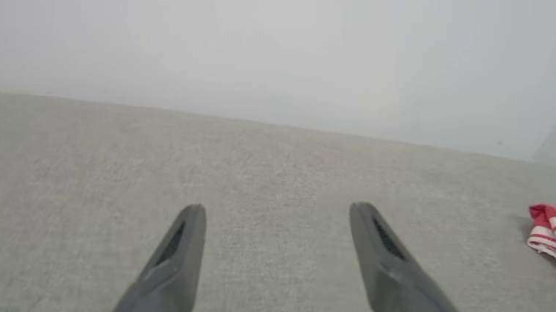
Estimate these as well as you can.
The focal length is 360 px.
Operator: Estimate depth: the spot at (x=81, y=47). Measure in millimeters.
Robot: about 499 mm
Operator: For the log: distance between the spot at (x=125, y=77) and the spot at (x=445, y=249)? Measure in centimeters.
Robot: about 47.4 cm
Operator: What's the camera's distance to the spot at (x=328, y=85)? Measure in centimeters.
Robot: about 59.0 cm
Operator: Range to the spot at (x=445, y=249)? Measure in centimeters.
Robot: about 27.4 cm
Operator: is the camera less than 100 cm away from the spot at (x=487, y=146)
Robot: yes
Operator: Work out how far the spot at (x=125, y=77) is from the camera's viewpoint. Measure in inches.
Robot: about 20.9 in
